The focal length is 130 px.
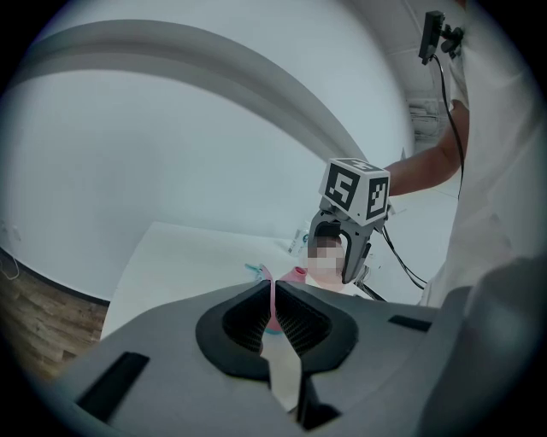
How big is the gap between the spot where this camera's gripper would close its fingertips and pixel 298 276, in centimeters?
12.5

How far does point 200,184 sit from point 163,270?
0.361m

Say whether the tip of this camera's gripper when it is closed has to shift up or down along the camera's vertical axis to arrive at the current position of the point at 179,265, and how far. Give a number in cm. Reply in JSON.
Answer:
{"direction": "down", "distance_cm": 7.1}

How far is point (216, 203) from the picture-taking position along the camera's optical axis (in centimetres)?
54.6

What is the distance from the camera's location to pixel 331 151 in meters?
0.758

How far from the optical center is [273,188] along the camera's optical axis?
2.159 feet

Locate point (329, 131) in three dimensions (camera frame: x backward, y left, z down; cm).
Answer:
(-63.4, -32.1, -51.4)

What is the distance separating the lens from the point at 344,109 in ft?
1.664

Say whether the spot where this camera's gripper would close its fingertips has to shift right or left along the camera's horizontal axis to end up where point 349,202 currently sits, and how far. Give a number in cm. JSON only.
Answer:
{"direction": "right", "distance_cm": 9.2}

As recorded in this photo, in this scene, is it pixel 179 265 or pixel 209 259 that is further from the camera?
pixel 209 259

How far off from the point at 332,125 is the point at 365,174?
668 millimetres

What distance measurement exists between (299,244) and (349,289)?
303mm

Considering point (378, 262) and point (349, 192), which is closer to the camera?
point (349, 192)

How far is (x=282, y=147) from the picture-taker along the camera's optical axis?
1.964 feet

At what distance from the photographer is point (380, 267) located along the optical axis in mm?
1644

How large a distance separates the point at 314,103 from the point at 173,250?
2.639 feet

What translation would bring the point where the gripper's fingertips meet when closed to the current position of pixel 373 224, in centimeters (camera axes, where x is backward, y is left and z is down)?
(-6.2, -14.5, -4.4)

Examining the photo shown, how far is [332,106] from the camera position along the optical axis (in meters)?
0.467

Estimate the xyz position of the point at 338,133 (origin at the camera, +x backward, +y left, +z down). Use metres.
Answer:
(-0.622, -0.368, -0.495)

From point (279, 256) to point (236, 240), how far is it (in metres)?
0.203

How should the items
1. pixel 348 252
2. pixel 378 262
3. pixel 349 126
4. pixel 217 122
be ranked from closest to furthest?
pixel 348 252
pixel 217 122
pixel 349 126
pixel 378 262

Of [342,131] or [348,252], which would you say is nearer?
[348,252]

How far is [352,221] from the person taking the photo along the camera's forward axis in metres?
0.189

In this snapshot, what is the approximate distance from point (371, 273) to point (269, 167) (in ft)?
7.623

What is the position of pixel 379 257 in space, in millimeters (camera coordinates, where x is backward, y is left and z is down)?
(-1669, -1673, 611)

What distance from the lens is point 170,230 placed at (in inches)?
16.03

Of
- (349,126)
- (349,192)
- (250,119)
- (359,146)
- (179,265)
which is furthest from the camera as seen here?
(359,146)
